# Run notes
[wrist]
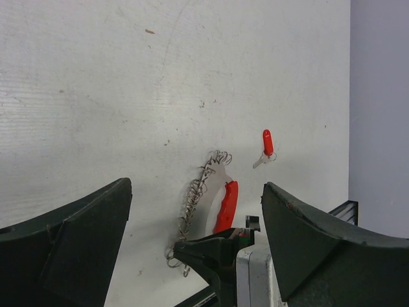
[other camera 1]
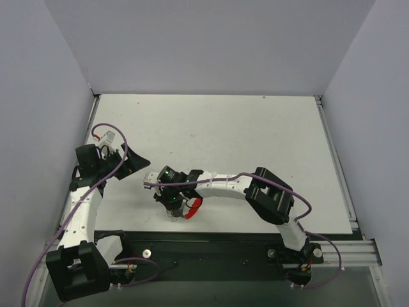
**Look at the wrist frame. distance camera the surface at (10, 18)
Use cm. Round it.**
21

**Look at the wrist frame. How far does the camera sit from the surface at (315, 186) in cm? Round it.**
63

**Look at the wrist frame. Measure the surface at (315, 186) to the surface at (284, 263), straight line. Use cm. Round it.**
58

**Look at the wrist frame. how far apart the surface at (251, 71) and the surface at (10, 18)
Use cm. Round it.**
33

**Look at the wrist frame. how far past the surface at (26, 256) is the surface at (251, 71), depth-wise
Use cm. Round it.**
37

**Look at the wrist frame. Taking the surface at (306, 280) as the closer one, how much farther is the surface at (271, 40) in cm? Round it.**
39

